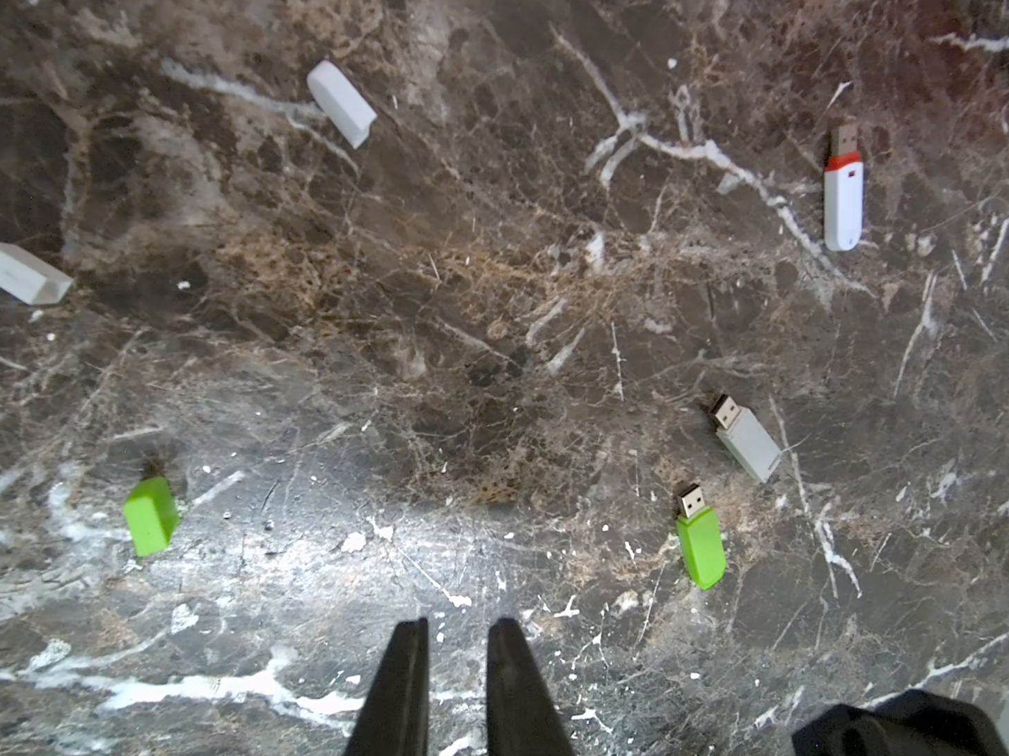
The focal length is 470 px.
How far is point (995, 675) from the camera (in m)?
0.403
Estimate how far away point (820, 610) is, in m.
0.297
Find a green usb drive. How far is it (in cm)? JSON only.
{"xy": [699, 527], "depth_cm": 23.4}
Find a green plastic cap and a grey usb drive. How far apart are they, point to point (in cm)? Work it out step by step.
Green plastic cap: at (152, 512), depth ≈ 14.1 cm
Grey usb drive: at (741, 431), depth ≈ 23.3 cm
Difference across the image ≈ 23.4 cm
Depth difference = 23.3 - 14.1 = 9.2 cm
Distance = √(difference across the image² + depth difference²) = √(23.4² + 9.2²) = 25.1 cm
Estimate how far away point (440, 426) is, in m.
0.186
